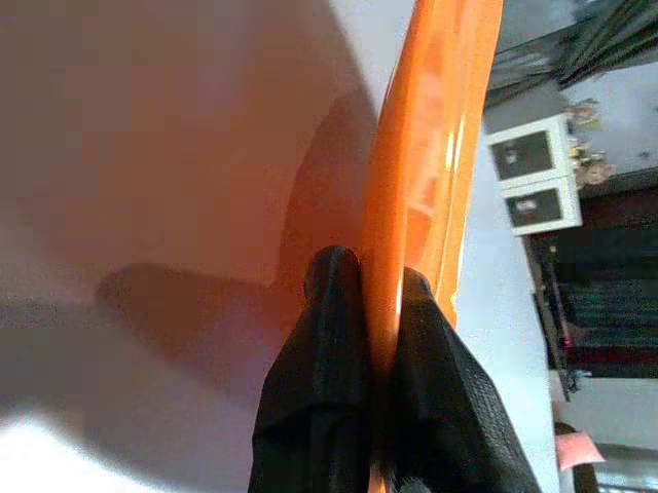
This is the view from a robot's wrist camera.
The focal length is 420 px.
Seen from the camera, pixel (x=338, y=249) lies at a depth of 84 millimeters.
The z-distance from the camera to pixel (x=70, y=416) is 81 millimeters.
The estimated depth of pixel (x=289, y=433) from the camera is 61 millimeters.
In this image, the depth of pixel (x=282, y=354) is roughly 66 millimeters.
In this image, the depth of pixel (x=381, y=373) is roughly 67 millimeters.
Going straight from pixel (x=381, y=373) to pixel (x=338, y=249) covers 27 millimeters.
